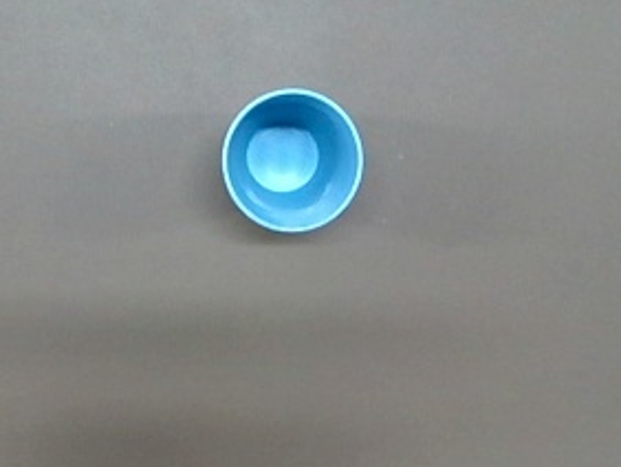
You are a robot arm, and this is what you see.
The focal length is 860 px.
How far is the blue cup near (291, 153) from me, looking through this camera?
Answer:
58.4 cm
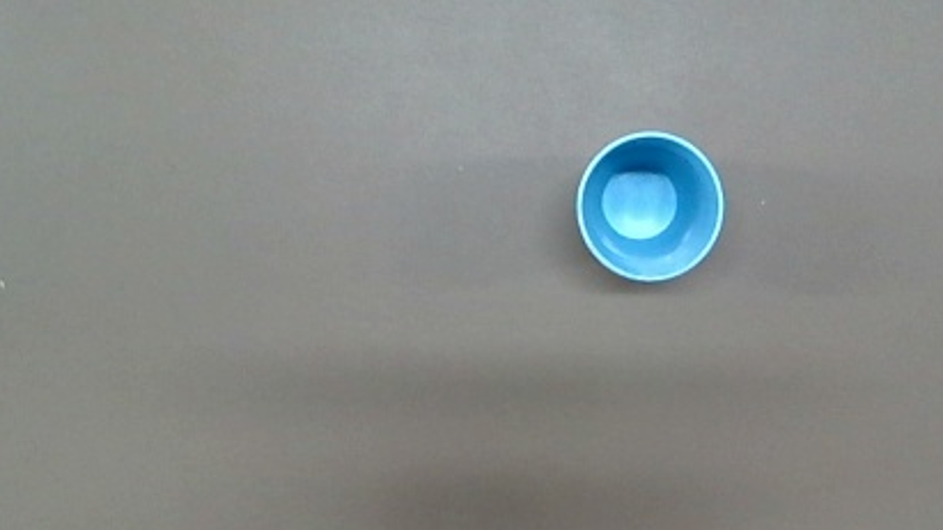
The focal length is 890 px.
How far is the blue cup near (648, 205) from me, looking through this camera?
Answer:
58.5 cm
